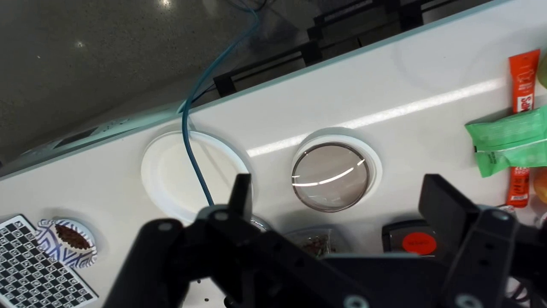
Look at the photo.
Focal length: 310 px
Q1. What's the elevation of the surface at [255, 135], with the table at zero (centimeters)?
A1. 0.0cm.

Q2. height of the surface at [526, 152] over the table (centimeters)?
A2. 3.3cm.

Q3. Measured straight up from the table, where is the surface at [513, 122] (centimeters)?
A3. 2.5cm.

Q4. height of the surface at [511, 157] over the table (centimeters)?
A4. 3.2cm.

